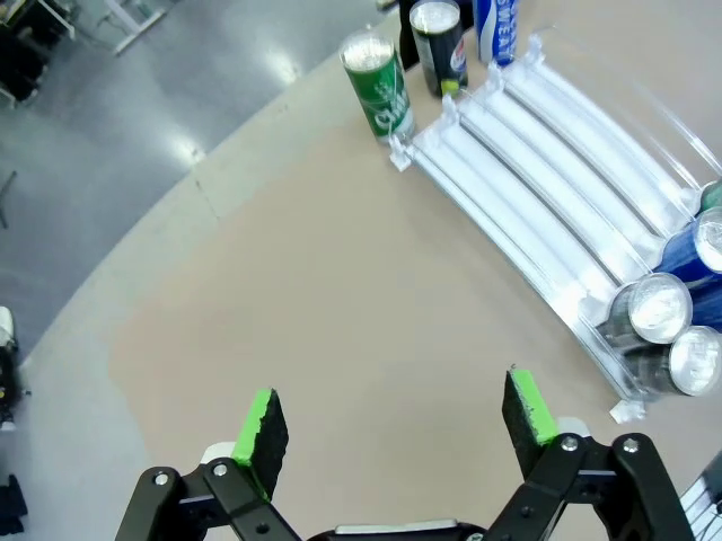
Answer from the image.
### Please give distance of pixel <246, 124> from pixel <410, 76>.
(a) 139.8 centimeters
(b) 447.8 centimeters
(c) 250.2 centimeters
(a)

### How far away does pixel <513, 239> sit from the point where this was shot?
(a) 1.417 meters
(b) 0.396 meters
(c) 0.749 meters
(b)

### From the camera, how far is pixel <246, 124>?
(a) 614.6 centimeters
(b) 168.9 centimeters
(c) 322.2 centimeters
(b)

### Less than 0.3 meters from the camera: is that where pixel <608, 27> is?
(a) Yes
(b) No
(b)

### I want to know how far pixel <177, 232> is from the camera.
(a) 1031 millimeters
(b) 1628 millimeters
(b)

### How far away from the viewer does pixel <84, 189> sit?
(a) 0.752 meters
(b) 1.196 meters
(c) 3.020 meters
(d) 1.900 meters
(d)

